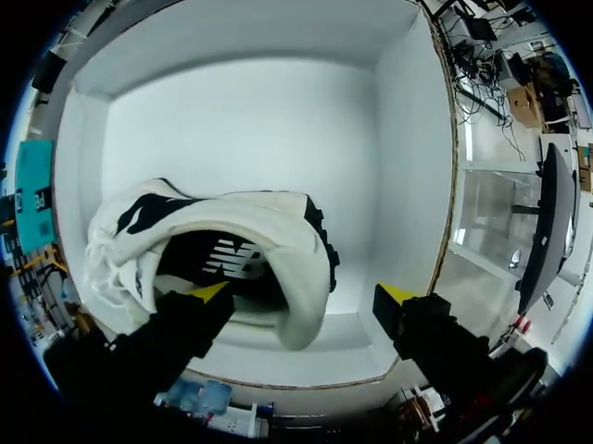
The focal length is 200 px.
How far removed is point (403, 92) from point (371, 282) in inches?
7.05

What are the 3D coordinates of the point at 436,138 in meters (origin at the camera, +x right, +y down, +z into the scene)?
(0.078, -0.046, 0.086)

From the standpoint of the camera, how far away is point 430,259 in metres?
0.094

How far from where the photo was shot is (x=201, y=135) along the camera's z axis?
0.542ft

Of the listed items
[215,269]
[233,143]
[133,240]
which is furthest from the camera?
[233,143]

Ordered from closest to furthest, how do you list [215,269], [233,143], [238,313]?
[238,313] → [215,269] → [233,143]

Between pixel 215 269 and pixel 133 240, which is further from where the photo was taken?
pixel 215 269

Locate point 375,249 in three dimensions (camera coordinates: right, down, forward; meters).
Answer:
(0.074, 0.031, 0.182)

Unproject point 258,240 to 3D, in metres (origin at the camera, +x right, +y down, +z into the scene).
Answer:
(-0.021, 0.011, 0.094)

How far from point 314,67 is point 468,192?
1.047 feet

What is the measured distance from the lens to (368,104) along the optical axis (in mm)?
164

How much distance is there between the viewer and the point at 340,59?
15.3 centimetres

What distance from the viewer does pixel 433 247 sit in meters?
0.093

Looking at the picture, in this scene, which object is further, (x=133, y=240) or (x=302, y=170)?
(x=302, y=170)

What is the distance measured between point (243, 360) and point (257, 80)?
0.264 meters

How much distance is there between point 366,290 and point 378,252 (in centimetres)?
4.9

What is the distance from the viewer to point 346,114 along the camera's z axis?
16.6cm

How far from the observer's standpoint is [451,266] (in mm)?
249

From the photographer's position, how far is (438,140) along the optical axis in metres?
0.084

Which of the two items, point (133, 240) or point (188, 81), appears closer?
point (133, 240)

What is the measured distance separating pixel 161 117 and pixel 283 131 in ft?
0.484

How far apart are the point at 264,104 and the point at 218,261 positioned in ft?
0.487

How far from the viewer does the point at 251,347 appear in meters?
0.150
